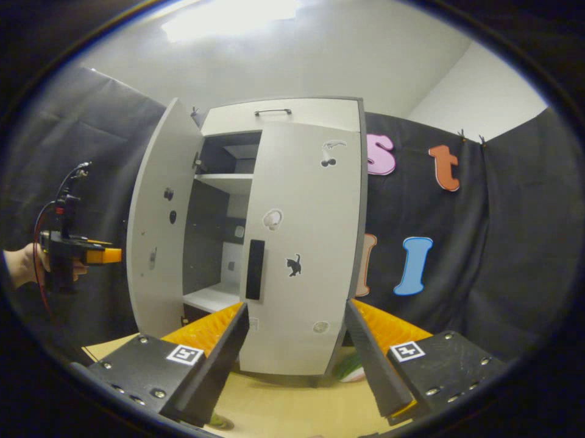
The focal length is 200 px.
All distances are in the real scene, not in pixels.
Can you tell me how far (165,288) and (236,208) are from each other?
0.482m

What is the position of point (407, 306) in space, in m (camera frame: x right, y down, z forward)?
(0.553, 0.471, 0.729)

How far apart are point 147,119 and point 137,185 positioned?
1.611 ft

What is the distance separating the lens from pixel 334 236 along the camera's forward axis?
44.0 centimetres

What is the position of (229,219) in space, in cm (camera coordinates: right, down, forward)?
(-27.3, 0.1, 81.5)

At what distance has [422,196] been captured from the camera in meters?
0.751

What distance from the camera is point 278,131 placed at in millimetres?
501

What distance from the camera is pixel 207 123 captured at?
0.555 metres

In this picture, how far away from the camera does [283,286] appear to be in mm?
440

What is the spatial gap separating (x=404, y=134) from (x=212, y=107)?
88.7 cm

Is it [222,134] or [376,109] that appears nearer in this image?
[222,134]

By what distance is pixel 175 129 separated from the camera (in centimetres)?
39.6

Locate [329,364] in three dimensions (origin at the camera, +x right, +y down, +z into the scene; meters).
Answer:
(0.101, 0.455, 0.391)

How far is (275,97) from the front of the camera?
54.2 cm

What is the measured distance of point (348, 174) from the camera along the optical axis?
0.454 m

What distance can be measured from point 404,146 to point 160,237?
3.473 feet

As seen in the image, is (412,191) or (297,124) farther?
(412,191)

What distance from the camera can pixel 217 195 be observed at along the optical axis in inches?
28.11

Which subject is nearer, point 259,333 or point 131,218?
point 131,218

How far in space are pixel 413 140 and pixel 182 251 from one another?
112.6cm

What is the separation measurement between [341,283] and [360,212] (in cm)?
19.4

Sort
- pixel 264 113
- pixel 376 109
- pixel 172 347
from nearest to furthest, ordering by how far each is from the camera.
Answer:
pixel 172 347, pixel 264 113, pixel 376 109

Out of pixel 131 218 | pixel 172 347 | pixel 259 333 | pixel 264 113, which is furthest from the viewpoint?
pixel 264 113
